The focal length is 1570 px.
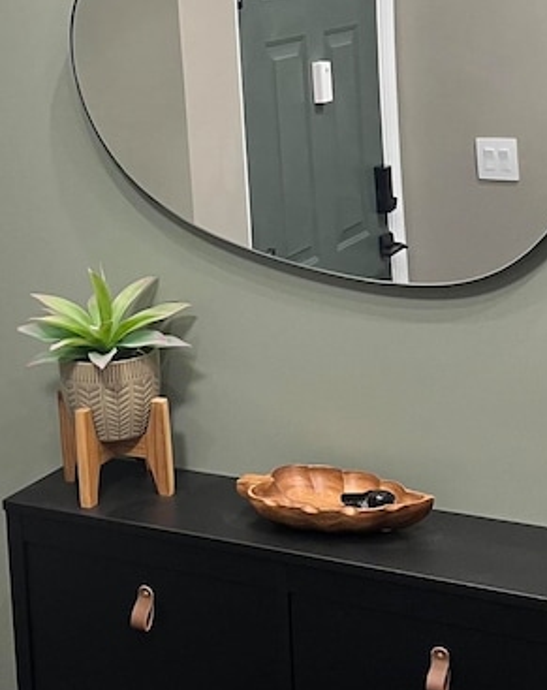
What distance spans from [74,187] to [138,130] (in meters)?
0.17

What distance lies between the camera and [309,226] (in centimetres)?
223

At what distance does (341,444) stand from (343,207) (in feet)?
1.15

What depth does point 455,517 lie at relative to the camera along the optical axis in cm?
219

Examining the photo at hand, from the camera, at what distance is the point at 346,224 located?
7.17 feet

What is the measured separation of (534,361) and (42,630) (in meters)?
0.85

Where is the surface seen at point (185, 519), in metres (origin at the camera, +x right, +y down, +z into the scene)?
(-0.13, 0.25, 2.23)

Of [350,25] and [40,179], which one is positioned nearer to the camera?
[350,25]

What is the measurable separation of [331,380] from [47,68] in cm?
66

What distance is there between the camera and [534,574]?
1.97m

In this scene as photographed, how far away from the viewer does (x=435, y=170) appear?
82.3 inches

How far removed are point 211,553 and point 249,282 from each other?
1.37ft

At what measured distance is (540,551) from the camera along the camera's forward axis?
205cm

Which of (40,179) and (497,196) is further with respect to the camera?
(40,179)

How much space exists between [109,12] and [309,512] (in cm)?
80

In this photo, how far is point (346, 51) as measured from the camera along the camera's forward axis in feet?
6.99

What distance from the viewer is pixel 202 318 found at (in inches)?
93.9

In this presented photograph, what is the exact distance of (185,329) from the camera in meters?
2.41

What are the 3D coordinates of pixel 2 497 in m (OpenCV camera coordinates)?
(-0.46, 0.26, 2.68)

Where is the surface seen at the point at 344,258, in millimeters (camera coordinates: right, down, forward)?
(100, -120, 2202)
